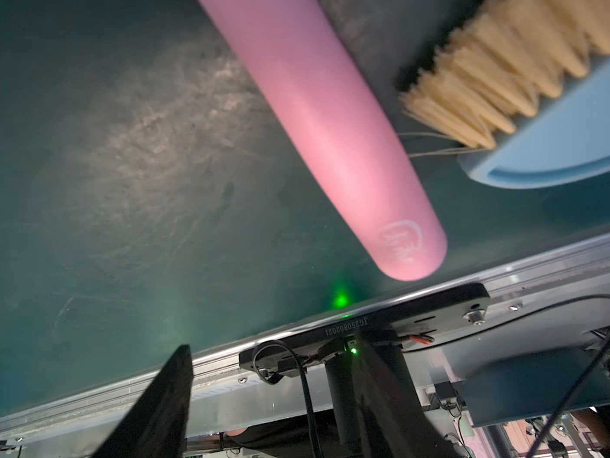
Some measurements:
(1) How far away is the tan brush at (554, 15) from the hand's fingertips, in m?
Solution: about 0.115 metres
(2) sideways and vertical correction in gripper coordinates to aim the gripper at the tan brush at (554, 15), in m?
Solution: right by 0.066 metres, then up by 0.093 metres
